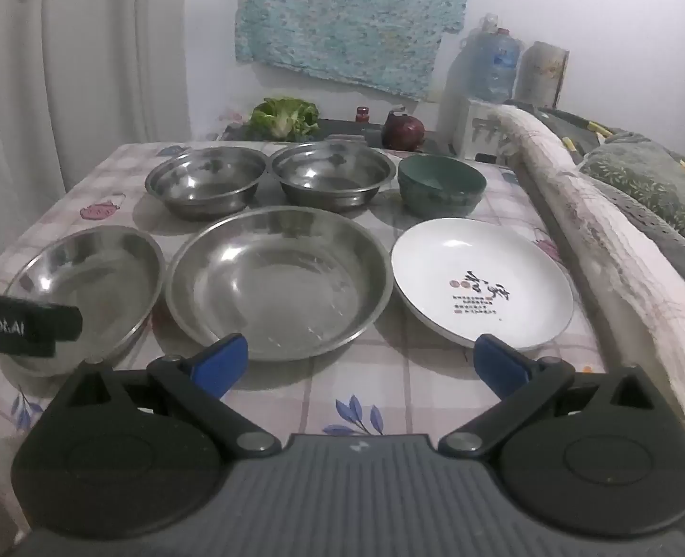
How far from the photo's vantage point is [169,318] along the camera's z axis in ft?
0.934

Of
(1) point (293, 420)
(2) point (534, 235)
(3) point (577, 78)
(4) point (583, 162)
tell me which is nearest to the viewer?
(1) point (293, 420)

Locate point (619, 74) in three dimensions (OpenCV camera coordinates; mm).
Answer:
(1744, -1267, 1425)

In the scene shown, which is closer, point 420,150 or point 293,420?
point 293,420

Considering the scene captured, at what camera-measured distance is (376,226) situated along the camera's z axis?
0.412m

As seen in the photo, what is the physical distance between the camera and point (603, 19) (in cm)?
124.2

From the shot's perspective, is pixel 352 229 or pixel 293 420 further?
pixel 352 229

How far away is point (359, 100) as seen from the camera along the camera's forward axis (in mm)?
1977

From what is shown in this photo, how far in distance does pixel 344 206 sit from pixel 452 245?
13.7 centimetres

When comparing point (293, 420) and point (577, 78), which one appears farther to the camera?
point (577, 78)

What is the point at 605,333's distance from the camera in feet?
1.008

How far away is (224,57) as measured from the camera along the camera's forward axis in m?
1.737

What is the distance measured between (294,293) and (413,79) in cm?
198.1

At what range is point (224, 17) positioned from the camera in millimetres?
1571

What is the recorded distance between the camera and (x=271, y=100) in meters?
0.736

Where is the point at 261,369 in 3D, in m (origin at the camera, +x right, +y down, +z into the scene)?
(-0.061, 0.069, 0.256)

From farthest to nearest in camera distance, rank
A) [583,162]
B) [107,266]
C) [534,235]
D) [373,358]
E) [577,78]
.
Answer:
[577,78] > [583,162] > [534,235] > [107,266] > [373,358]

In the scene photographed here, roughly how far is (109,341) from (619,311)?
0.495 m

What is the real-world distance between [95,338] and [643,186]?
747 millimetres

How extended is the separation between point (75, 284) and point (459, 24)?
84.50 inches

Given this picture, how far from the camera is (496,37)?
142.1 centimetres

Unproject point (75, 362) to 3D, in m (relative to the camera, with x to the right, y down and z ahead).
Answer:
(-0.226, 0.074, 0.229)

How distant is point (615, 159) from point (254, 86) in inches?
83.58
